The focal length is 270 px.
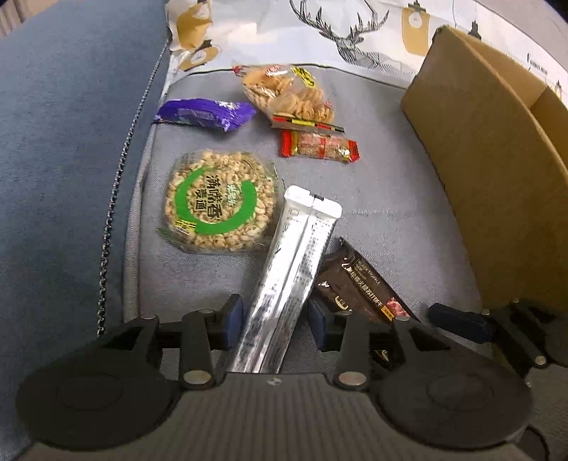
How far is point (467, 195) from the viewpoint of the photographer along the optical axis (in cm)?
19.5

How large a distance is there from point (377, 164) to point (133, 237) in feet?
0.73

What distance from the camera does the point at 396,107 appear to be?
27.1 centimetres

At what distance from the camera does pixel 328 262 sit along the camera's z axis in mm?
165

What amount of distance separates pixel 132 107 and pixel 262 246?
0.560 feet

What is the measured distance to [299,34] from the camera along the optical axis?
0.33 metres

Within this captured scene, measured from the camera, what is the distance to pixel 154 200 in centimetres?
20.5

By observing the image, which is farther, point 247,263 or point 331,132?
point 331,132

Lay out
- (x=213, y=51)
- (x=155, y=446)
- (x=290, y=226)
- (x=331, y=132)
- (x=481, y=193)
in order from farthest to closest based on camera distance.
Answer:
(x=213, y=51)
(x=331, y=132)
(x=481, y=193)
(x=290, y=226)
(x=155, y=446)

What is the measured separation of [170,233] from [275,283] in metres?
0.08

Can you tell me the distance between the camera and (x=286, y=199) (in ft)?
0.51

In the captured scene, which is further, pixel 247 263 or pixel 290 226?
pixel 247 263

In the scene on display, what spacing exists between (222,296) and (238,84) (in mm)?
229

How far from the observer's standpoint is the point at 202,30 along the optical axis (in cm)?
30.1

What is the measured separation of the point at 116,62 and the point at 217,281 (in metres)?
0.19

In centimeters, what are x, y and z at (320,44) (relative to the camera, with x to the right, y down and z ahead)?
(6.8, -30.1, 32.7)

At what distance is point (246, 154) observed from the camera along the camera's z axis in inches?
7.69

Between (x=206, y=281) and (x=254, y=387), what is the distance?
0.427 feet

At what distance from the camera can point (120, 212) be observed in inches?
6.75

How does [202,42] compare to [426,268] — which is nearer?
[426,268]

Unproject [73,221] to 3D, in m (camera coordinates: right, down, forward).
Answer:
(-0.109, -0.009, 0.111)

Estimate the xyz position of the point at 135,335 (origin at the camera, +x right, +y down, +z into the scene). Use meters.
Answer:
(-0.051, 0.035, 0.081)

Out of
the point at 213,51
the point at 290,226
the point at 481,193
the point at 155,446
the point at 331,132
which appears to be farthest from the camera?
the point at 213,51
